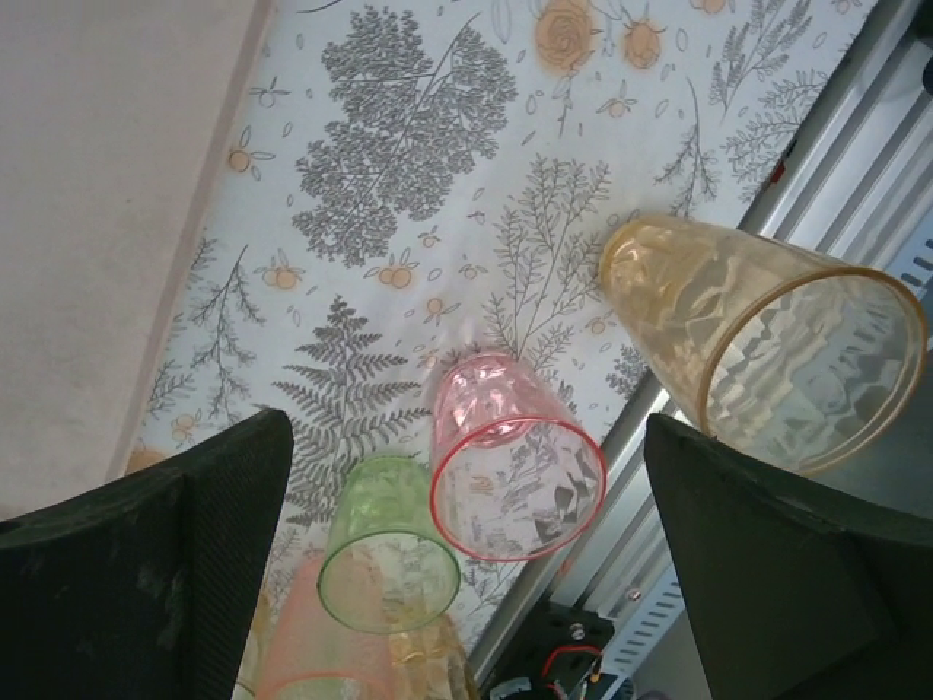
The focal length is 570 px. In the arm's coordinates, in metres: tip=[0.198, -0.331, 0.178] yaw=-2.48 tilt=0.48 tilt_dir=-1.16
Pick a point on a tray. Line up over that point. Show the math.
Tray: pixel (102, 175)
Spot straight below the gripper: (427, 262)
Gap right in the image ≈ -0.149 m
Gap up in the image ≈ 0.049 m
Image right, in the arm's axes = (cos(yaw), sin(yaw)) = (cos(-2.48), sin(-2.48)) = (-0.789, -0.614)
Image up, in the arm's axes = (-sin(yaw), cos(yaw)) = (0.614, -0.789)
Move = gap right * image right + gap up * image up = -0.149 * (-0.789, -0.614) + 0.049 * (0.614, -0.789) = (0.148, 0.053) m
Target = tip + move = (0.198, -0.331) + (0.148, 0.053) = (0.346, -0.278) m
Length of the move = sqrt(0.148^2 + 0.053^2) = 0.157 m
Lined up already (within 0.02 m)? 0.157 >= 0.02, so no
